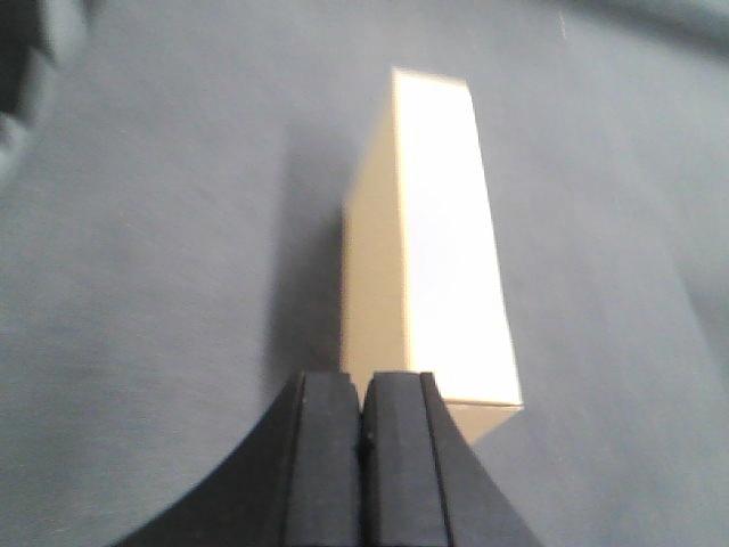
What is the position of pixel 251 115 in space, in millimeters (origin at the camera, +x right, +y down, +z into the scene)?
(-98, -126, 526)

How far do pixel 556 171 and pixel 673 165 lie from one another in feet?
0.66

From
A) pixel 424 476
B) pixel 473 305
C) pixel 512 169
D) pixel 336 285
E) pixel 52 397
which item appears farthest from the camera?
pixel 512 169

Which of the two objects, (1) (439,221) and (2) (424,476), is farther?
(1) (439,221)

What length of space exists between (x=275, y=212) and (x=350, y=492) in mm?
408

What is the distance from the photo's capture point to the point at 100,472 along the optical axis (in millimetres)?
331

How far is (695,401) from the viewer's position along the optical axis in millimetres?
519

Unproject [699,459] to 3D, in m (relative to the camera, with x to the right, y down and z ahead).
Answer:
(0.297, 0.181, 0.485)

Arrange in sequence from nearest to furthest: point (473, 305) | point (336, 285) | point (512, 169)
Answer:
1. point (473, 305)
2. point (336, 285)
3. point (512, 169)

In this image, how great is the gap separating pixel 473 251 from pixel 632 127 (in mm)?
548

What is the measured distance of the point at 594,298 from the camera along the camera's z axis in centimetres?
54.4

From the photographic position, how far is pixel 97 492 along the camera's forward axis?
324 mm

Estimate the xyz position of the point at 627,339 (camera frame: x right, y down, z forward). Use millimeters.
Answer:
(256, 84, 531)

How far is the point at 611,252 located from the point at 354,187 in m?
0.29

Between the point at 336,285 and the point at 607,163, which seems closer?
the point at 336,285

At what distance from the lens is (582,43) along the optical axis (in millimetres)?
812

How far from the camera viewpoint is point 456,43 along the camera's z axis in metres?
0.70

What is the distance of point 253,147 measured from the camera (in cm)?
50.6

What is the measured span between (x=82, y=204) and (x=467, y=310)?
1.005ft

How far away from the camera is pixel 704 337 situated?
1.864 ft

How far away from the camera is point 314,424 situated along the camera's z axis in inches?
3.54

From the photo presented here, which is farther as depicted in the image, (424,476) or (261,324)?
(261,324)

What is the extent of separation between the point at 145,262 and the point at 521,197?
0.38 metres
